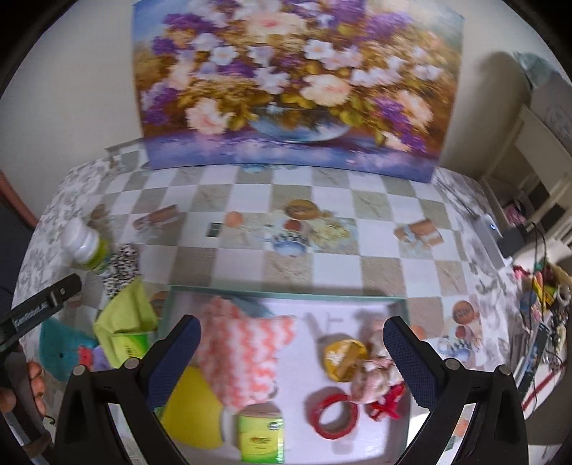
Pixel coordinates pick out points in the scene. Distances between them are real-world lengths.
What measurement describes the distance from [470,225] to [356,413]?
400 mm

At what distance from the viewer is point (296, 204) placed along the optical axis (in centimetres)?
33.2

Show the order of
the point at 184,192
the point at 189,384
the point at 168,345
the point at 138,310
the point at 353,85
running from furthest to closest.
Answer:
1. the point at 184,192
2. the point at 353,85
3. the point at 138,310
4. the point at 189,384
5. the point at 168,345

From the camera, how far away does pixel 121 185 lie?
361 millimetres

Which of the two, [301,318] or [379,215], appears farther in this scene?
[379,215]

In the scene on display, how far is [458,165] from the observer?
40.7cm

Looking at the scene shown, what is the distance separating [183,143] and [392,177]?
15.81 inches

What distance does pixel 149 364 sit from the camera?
0.061 metres

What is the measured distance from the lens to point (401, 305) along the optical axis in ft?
0.795

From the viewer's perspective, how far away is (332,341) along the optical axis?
24.0cm

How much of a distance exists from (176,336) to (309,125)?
13.80 inches

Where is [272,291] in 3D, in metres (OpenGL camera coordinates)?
(-0.021, -0.049, -0.270)

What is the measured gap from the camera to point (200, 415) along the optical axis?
0.553ft

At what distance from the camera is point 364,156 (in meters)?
0.348

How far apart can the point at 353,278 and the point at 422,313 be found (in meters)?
0.113

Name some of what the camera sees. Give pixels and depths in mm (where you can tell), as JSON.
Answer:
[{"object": "flower painting", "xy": [293, 82], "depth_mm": 266}, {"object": "yellow sponge", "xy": [195, 408], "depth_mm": 171}, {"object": "white tray", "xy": [310, 370], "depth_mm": 224}, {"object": "pink-and-white knitted cloth", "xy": [247, 353]}, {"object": "red tape roll", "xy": [334, 415], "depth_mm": 197}, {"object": "pink soft toy", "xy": [375, 379], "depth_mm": 185}]

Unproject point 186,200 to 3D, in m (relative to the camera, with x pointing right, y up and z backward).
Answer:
(-0.175, 0.087, -0.335)

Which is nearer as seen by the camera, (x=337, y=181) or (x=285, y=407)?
(x=285, y=407)
